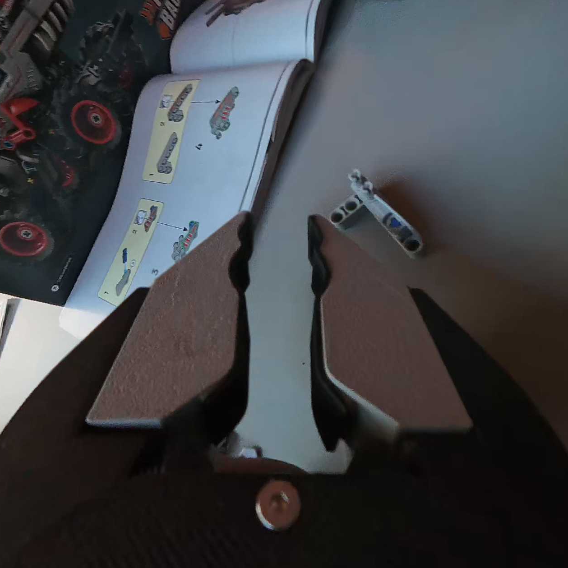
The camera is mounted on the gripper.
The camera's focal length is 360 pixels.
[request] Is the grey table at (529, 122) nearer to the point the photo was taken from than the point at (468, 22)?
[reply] yes
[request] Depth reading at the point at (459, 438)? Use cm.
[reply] 6.5
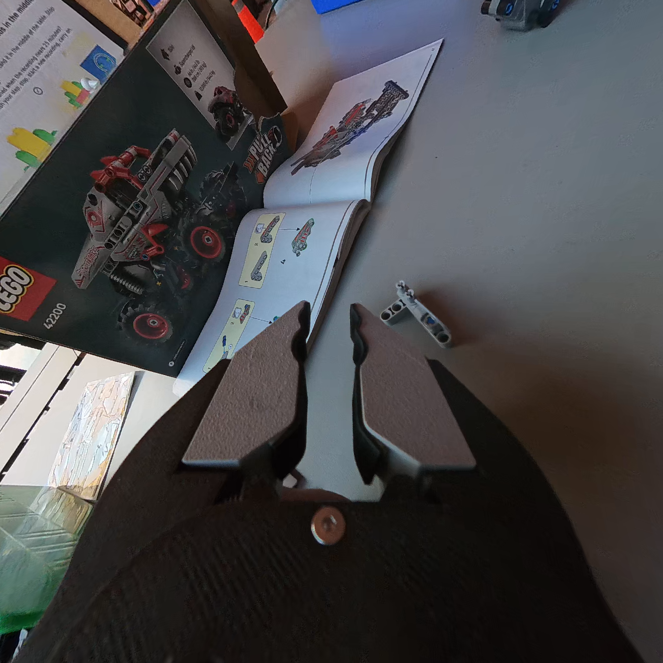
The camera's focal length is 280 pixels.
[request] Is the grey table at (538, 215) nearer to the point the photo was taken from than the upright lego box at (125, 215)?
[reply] yes
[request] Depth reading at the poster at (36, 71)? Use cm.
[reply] 26.1
